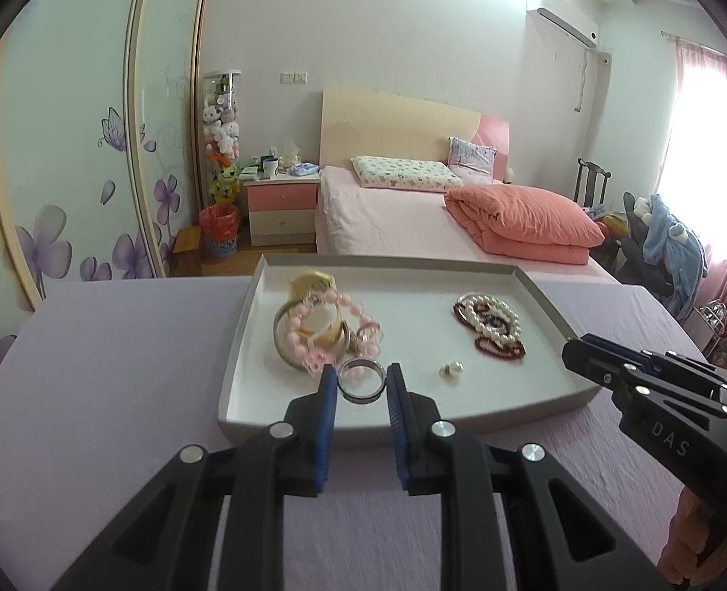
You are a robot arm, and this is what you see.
- Need depth of the point at column 146, row 240 from the camera. Give it in cm. Roughly is fine.
= 116
- Who's farther from the camera here, the point at column 503, row 388 or the shallow white tray @ column 412, row 320?
= shallow white tray @ column 412, row 320
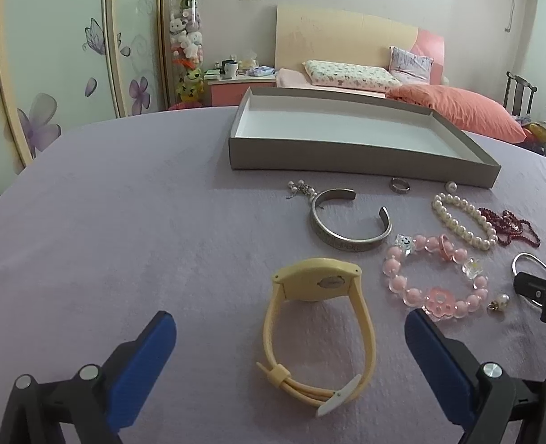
- Need depth of the point at column 411, row 234 from the camera. Give it in cm. Roughly is fine.
= 21
- Who's farther from the camera here, the point at column 143, row 69 or the yellow watch @ column 321, row 329?
= point at column 143, row 69
